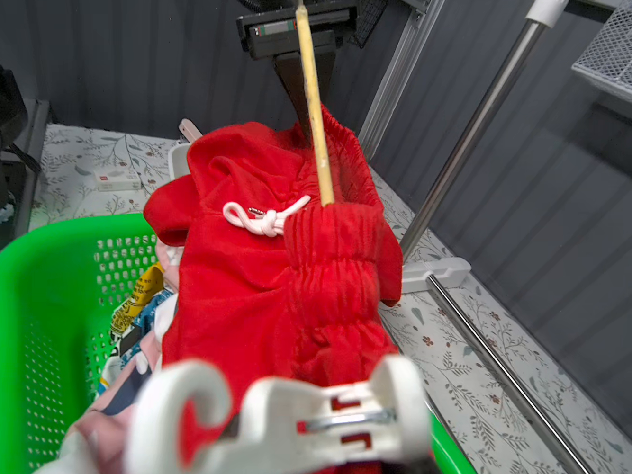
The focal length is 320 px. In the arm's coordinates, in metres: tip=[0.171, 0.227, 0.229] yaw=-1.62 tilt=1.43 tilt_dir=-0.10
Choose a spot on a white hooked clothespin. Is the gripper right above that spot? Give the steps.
White hooked clothespin: pixel (274, 427)
Spot straight below the gripper: (323, 429)
Error right in the image ≈ -0.020 m
Error up in the image ≈ -0.015 m
Image right, in the arm's axes = (cos(yaw), sin(yaw)) = (cos(-1.62), sin(-1.62)) = (-0.049, -0.999)
Image up, in the arm's axes = (-sin(yaw), cos(yaw)) = (0.999, -0.049)
Move = error right · image right + error up · image up = -0.020 · (-0.049, -0.999) + (-0.015) · (0.999, -0.049) = (-0.014, 0.021) m
Goal = tip + move = (0.171, 0.227) + (-0.014, 0.021) = (0.157, 0.248) m
Distance to move = √((-0.014)² + 0.021²) = 0.025 m
Lined up (within 0.02 m)? 0.025 ≥ 0.02, so no
